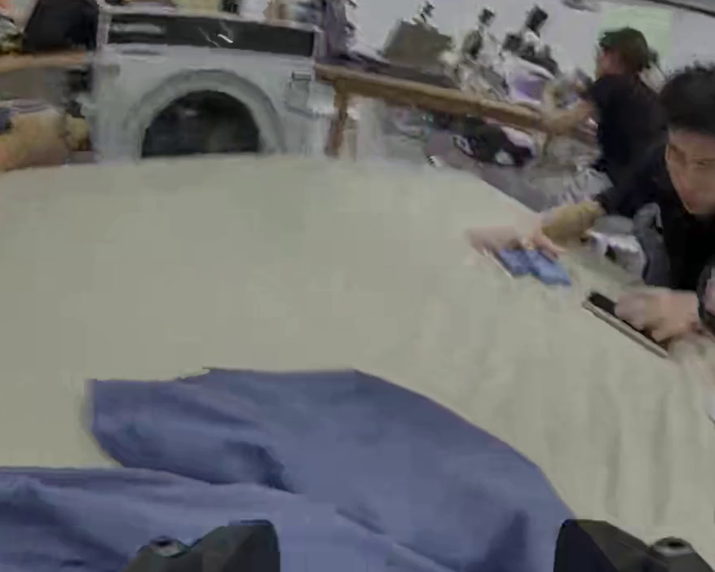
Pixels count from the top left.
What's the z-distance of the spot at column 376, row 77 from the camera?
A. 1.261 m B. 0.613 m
A
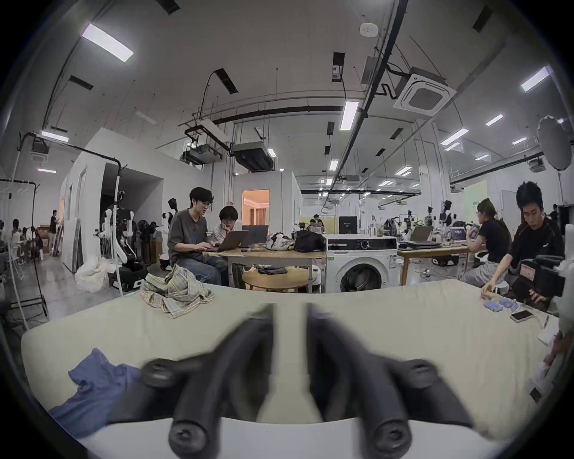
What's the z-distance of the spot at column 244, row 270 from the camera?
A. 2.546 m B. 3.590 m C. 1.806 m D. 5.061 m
C
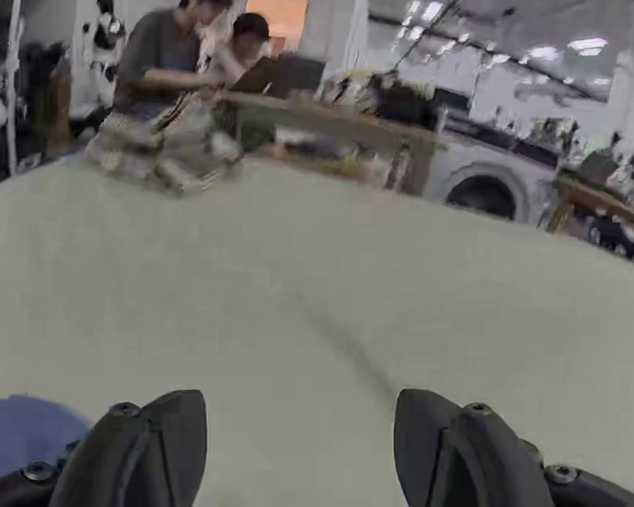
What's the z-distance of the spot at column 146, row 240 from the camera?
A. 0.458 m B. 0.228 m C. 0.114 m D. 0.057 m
A
